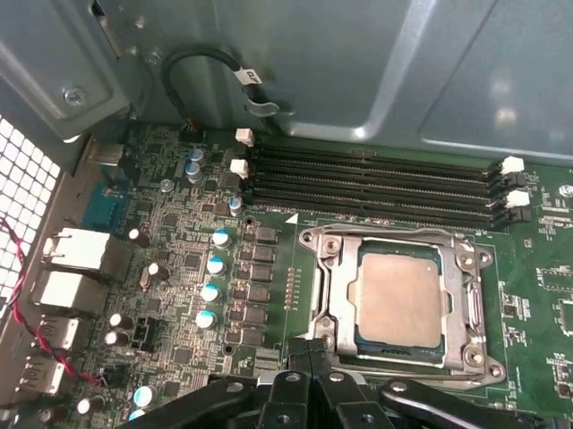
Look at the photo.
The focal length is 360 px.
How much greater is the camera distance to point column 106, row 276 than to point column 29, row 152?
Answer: Point column 106, row 276 sits deeper in the scene than point column 29, row 152, by 2.3 centimeters.
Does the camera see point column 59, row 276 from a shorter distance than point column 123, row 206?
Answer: Yes
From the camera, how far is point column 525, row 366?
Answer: Seen from the camera, point column 525, row 366 lies at a depth of 16.7 centimeters.
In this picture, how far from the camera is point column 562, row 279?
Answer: The estimated depth of point column 562, row 279 from the camera is 18.3 centimeters.
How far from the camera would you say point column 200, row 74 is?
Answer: In camera coordinates, point column 200, row 74 has a depth of 17.6 centimeters.
